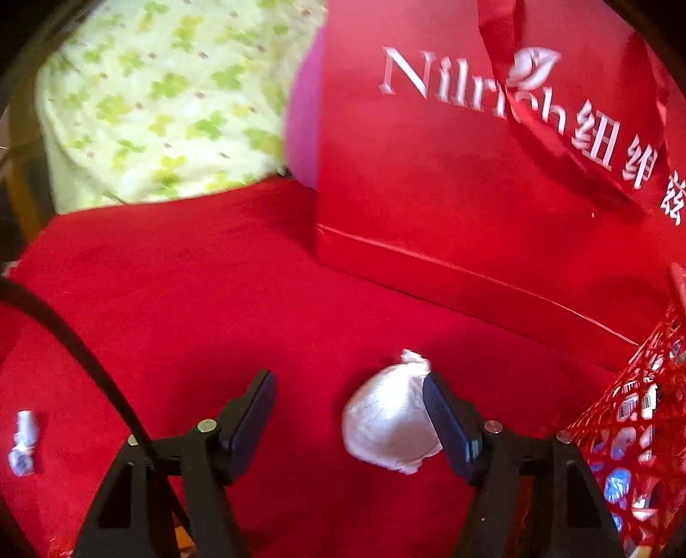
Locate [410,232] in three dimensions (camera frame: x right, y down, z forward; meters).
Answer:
(0.044, -0.049, 0.176)

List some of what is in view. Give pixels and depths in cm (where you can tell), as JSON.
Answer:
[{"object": "red mesh basket", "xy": [639, 433]}, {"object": "red gift bag", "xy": [493, 172], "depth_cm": 12.5}, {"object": "white paper wad", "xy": [392, 416], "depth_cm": 12.6}]

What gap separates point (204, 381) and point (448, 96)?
0.25 meters

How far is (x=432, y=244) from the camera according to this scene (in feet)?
0.57

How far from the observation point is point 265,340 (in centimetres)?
19.2

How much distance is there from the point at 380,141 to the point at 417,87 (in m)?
0.04

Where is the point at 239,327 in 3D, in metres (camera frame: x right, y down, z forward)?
(-0.088, 0.021, 0.200)

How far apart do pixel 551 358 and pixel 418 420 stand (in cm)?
15.1

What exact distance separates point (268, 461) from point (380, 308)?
0.14 metres

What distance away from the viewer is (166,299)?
226 millimetres

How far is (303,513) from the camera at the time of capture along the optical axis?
0.11 metres

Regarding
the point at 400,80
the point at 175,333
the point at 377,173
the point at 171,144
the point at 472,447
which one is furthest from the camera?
the point at 171,144

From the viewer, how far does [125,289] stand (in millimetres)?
240

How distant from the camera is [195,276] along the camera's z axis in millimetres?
250

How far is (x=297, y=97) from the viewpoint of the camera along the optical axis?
1.066ft

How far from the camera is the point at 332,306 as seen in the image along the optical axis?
214 mm

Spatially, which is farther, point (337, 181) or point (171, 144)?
point (171, 144)

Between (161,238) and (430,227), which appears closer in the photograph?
(430,227)
